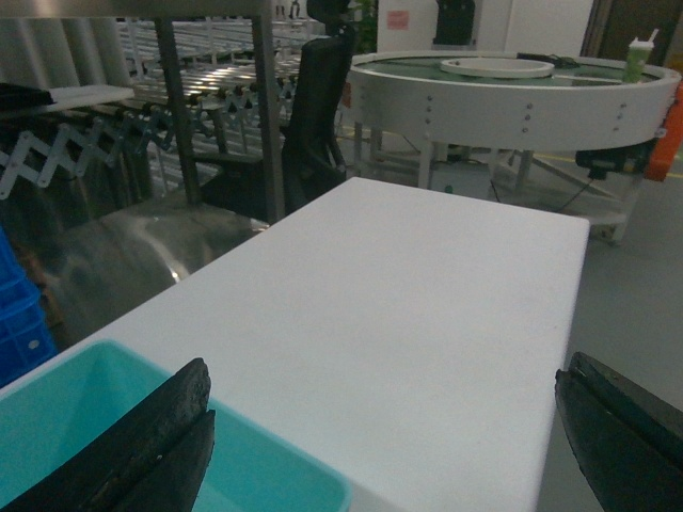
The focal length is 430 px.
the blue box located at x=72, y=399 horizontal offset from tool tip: 21.9 centimetres left.
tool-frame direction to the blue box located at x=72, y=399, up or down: Down.
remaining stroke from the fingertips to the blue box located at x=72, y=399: 15.5 centimetres.
